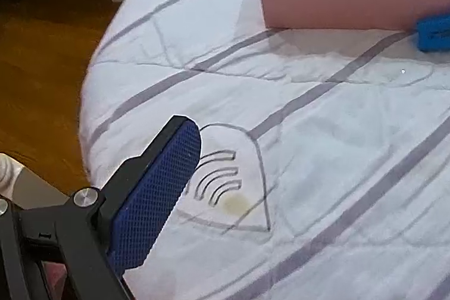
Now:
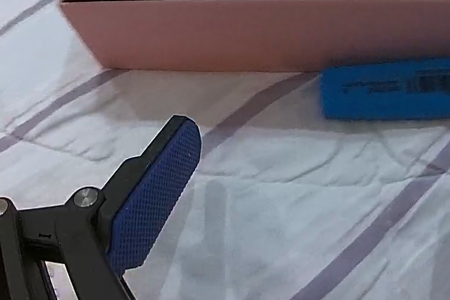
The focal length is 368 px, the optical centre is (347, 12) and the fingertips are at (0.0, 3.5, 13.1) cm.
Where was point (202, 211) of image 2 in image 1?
[355, 102]
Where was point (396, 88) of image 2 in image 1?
out of view
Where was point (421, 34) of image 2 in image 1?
out of view
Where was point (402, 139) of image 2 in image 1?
out of view
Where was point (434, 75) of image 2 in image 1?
out of view
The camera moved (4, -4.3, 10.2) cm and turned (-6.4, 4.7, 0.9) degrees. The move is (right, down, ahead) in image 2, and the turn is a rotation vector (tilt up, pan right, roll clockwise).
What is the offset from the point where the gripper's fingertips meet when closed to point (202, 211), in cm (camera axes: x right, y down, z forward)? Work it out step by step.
Match in image 1: (355, 102)
Lens distortion: too large to triangulate
Depth by eye ≈ 11.2 cm
Right of the camera ≈ -5.3 cm
Down from the camera ≈ 7.2 cm
Offset = (right, down, depth) − fingertips = (-5.3, 7.2, 11.2) − (0.0, 3.5, 13.1) = (-5.3, 3.7, -1.9) cm
Between the fingers? no
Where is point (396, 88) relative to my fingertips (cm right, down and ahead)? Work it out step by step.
Match in image 1: out of view, so can't triangulate
Depth by eye ≈ 14.1 cm
Right of the camera = (x − centre x) × depth / focal length = (396 − 347) × 14.1 / 368 = 1.9 cm
Down from the camera = (y − centre y) × depth / focal length = (88 − 12) × 14.1 / 368 = 2.9 cm
Offset = (right, down, depth) − fingertips = (1.9, 2.9, 14.1) − (0.0, 3.5, 13.1) = (1.9, -0.6, 1.0) cm
Between the fingers? maybe
